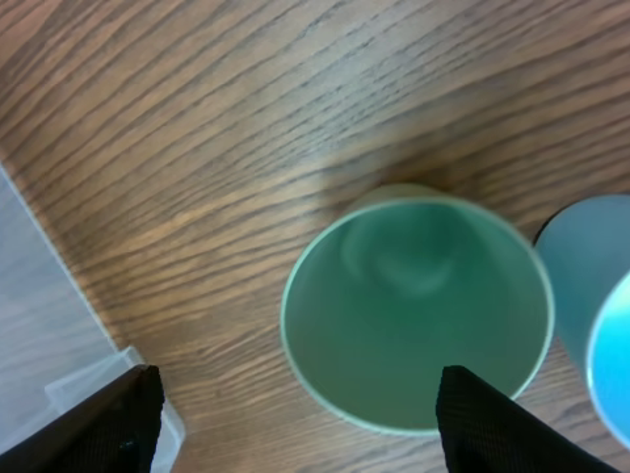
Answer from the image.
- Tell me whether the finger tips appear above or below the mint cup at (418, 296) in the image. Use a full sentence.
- The finger tips appear below the mint cup at (418, 296) in the image.
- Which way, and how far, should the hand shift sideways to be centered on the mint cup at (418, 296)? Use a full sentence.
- To line the gripper up with the mint cup at (418, 296), it needs to move 0.058 m right.
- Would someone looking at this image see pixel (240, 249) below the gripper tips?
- No.
